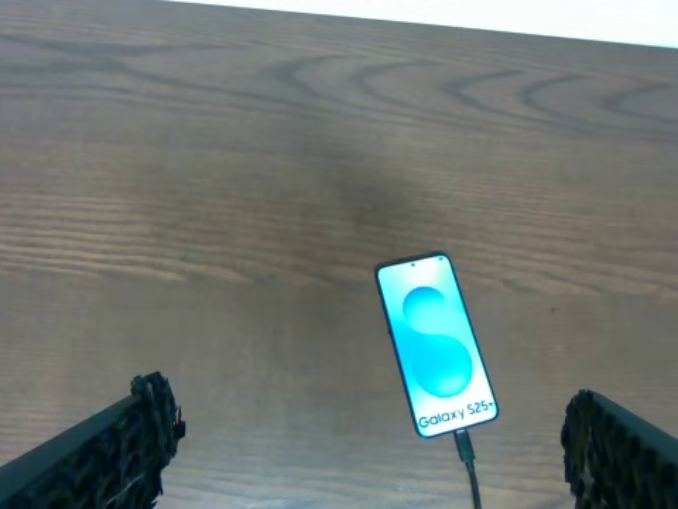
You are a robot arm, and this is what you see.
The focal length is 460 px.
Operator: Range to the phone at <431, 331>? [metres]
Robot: 0.422
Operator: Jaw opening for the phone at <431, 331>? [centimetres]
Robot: 7.4
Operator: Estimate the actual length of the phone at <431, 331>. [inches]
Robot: 6.3
